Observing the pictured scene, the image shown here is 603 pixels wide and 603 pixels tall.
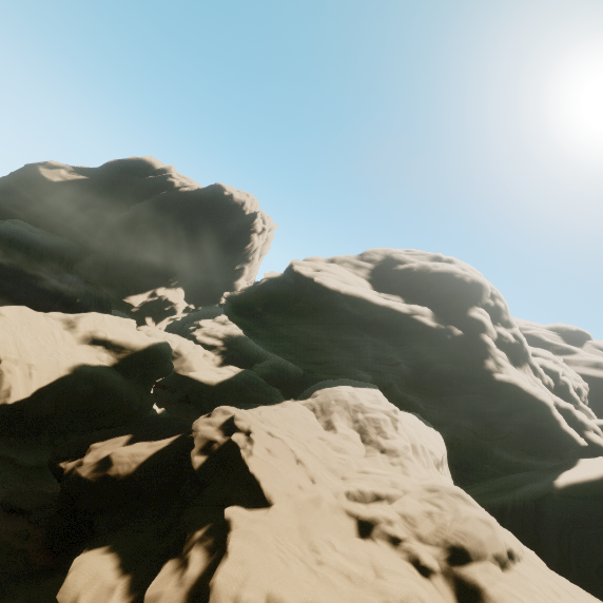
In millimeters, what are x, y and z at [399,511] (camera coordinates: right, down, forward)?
(2889, 6234, 10349)

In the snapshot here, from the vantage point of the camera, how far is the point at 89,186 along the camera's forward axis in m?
56.9

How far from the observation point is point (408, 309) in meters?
25.3

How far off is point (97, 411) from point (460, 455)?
3201 centimetres

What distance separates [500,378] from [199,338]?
37870mm

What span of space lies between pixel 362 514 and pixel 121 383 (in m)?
19.7

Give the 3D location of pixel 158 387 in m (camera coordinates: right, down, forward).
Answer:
(-17.78, 10.62, 41.96)

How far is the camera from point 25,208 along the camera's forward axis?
51.7 metres

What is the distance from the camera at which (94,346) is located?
84.1 ft

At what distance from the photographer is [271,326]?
90.9ft

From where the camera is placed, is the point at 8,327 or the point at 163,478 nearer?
the point at 163,478

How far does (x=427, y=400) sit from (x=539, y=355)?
1083 inches

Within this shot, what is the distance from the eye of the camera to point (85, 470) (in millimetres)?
11168

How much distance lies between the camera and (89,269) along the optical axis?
148 ft

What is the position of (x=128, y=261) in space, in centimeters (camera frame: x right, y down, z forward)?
(-2502, -575, 4788)

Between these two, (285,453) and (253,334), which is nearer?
(285,453)

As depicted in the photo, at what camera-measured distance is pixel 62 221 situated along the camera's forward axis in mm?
52022

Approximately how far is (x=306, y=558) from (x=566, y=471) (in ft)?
94.0

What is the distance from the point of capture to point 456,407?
30.7 metres

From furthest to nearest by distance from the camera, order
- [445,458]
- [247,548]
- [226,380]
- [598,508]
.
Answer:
[226,380] → [598,508] → [445,458] → [247,548]

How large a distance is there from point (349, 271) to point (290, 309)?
7664mm

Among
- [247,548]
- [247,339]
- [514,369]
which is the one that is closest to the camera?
[247,548]

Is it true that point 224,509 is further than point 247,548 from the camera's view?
Yes
